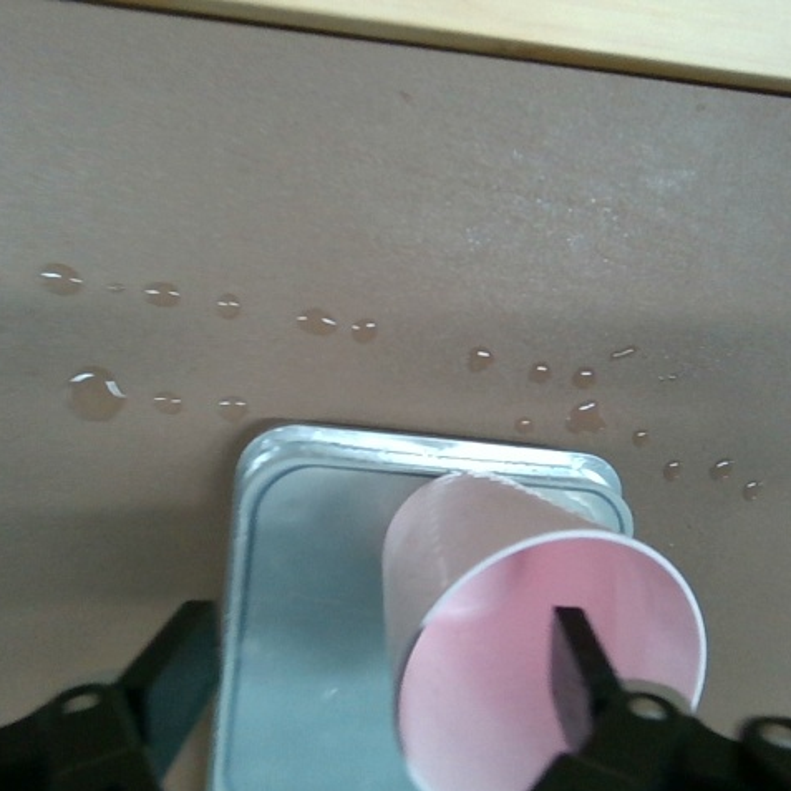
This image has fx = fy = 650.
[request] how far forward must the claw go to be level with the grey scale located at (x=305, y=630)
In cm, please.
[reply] 5.6
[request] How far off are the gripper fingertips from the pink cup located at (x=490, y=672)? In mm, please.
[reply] 53
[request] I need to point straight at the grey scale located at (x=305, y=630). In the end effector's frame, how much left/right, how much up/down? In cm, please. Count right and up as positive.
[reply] -3.1, -2.1
